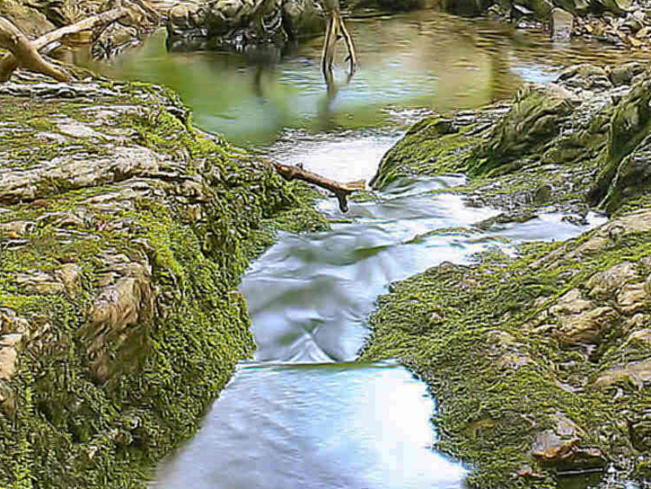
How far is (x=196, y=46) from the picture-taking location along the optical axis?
13.4 m

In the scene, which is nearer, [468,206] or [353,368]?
[353,368]

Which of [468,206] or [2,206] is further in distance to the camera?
[468,206]

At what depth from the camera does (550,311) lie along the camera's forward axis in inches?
174

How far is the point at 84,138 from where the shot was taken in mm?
5700

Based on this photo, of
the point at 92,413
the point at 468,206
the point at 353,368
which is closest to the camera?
the point at 92,413

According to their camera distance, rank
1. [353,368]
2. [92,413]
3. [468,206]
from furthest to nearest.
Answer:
[468,206]
[353,368]
[92,413]

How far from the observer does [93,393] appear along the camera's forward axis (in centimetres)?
390

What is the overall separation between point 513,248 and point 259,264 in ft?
4.59

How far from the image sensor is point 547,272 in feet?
15.9

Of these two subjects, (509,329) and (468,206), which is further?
(468,206)

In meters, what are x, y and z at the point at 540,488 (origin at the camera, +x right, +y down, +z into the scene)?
(0.72, 0.80, 3.66)

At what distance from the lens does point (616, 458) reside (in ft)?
11.9

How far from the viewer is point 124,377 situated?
13.5 ft

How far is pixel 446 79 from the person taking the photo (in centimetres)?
1219

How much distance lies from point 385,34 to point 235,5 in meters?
2.29

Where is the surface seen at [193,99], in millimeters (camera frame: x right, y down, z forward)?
(-1321, -1474, 10931)

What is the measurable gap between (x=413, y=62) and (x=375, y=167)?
14.9 ft

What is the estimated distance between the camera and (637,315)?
4.08m

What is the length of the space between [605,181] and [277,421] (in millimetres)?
3215

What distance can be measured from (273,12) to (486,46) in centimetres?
285

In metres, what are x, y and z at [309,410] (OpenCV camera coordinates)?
(-0.06, 0.65, 4.44)

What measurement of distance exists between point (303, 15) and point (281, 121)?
13.8ft
